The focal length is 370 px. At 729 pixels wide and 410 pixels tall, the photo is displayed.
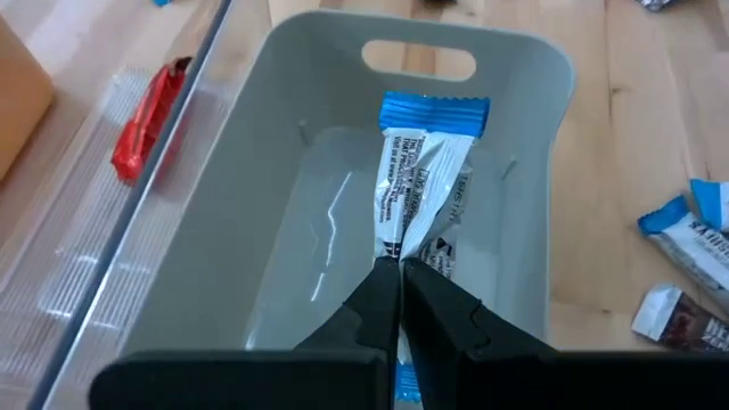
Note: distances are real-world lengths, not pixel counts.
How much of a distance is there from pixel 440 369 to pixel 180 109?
11.5 centimetres

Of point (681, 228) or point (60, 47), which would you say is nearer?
point (681, 228)

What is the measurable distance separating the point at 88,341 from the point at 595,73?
35.3 centimetres

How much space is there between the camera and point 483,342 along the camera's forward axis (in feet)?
0.197

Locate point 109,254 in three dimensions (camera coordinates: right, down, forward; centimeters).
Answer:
(-7.2, 1.3, 10.3)

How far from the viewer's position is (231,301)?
175mm

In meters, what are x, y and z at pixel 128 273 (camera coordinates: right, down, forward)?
(-0.133, 0.036, 0.204)

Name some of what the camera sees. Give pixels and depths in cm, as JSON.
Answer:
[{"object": "grey-blue basket", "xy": [228, 262], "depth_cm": 16.6}, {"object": "blue-and-white candy bar", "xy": [420, 181], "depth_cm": 10.7}]

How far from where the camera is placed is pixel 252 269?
0.189 meters

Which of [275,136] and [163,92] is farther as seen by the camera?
[163,92]

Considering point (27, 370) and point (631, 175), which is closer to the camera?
point (27, 370)

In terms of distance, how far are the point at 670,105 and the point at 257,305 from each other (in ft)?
0.952

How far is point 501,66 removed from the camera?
0.178 m

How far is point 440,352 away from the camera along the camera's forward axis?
7.0 cm

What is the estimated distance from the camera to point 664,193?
0.708 feet

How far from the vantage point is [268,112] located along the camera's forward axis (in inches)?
7.05

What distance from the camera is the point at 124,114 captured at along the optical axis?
0.253 meters

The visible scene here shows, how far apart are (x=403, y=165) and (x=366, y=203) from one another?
107 millimetres
